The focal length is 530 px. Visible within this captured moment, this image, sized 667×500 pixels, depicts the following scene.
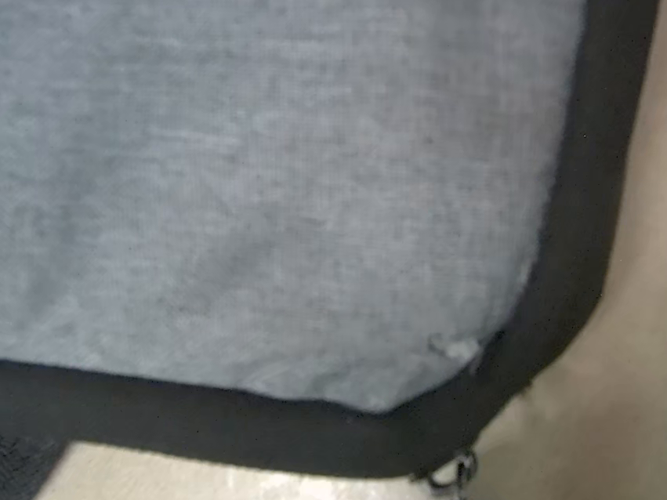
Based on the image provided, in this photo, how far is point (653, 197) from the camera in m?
0.086

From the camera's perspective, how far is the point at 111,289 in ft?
0.333

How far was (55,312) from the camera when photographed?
0.107m

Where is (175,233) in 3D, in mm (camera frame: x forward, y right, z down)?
(96, -25, -3)

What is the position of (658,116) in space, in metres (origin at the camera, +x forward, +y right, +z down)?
(0.084, 0.058, -0.023)

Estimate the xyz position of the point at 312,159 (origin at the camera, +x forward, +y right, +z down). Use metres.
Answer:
(0.087, -0.003, -0.014)

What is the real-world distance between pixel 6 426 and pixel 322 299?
0.069 metres

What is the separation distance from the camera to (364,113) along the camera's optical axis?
8.3cm

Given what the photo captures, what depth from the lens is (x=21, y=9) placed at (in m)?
0.105

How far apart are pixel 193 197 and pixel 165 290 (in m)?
0.016

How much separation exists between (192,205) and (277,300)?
0.79 inches

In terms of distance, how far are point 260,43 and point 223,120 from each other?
0.013m

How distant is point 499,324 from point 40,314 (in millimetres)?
81

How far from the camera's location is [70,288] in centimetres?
10.4

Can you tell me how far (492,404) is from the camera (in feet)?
0.292

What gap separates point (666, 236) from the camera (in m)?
0.085

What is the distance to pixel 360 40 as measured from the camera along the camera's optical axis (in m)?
0.082
